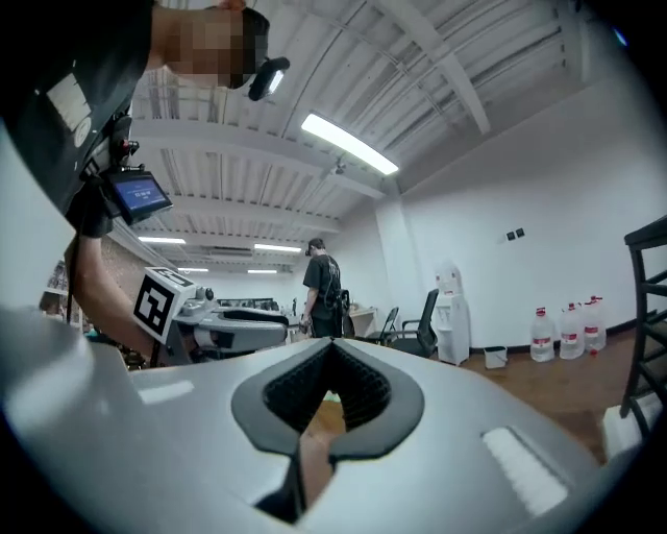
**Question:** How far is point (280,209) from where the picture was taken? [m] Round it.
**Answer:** 3.09 metres.

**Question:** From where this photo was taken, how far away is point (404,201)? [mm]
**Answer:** 2336 millimetres.

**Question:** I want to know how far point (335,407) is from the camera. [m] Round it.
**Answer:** 1.13 metres.

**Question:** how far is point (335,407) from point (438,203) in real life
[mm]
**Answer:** 2679 millimetres.

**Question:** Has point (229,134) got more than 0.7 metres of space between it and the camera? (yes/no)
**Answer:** Yes.

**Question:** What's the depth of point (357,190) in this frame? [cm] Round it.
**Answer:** 231 centimetres.

